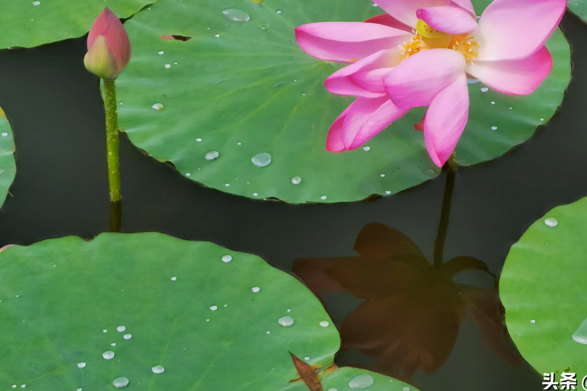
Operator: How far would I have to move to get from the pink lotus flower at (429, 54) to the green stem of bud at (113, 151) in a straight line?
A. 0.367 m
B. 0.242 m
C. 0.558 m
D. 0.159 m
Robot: B. 0.242 m
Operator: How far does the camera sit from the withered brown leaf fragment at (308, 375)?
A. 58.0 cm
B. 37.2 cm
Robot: A. 58.0 cm
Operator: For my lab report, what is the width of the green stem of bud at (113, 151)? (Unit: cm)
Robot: 0.7 cm.
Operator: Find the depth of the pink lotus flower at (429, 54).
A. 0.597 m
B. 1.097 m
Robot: A. 0.597 m
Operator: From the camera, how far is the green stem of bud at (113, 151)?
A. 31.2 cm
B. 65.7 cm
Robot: B. 65.7 cm
